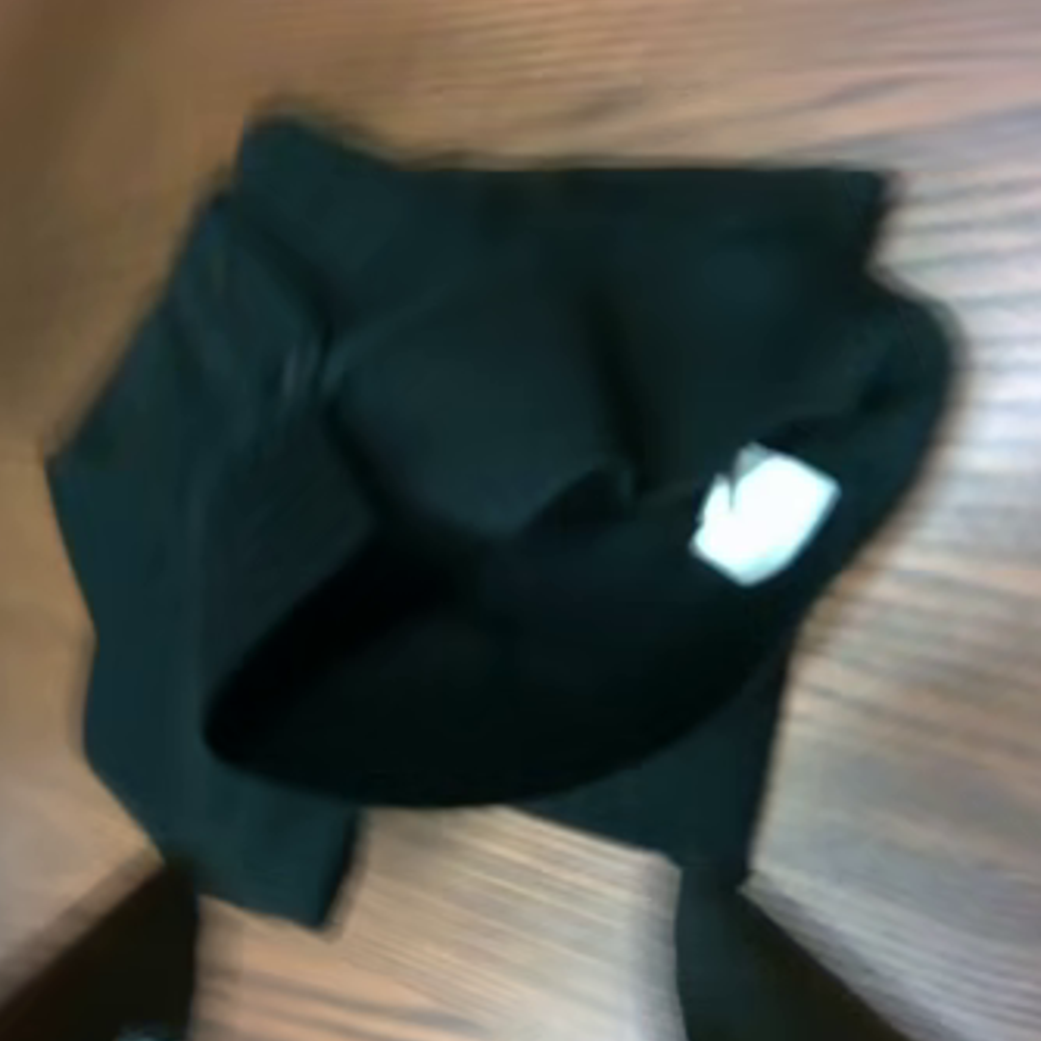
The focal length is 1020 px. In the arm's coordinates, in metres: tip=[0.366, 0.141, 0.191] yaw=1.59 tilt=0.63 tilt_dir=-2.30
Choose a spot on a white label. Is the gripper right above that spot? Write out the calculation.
White label: pixel (771, 500)
Where the gripper would land: (779, 653)
Offset right in the picture ≈ -0.002 m
Offset up in the picture ≈ 0.040 m
Picture right, in the arm's axes = (cos(yaw), sin(yaw)) = (cos(1.59), sin(1.59)) = (-0.019, 1.000)
Picture up, in the arm's axes = (-sin(yaw), cos(yaw)) = (-1.000, -0.019)
Move = offset right · picture right + offset up · picture up = -0.002 · (-0.019, 1.000) + 0.040 · (-1.000, -0.019) = (-0.040, -0.003) m
Goal = tip + move = (0.366, 0.141) + (-0.040, -0.003) = (0.326, 0.138) m
Length of the move = √((-0.040)² + (-0.003)²) = 0.040 m
Lined up (within 0.02 m)? 0.040 ≥ 0.02, so no
